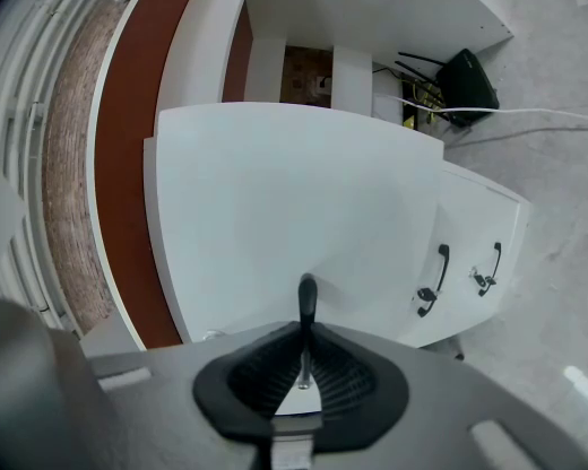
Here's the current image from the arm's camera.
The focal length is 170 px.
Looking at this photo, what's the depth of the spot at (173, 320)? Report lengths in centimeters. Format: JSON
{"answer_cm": 19}
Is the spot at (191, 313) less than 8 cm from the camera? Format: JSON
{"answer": false}
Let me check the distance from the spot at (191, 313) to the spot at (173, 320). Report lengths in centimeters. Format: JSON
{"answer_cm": 12}
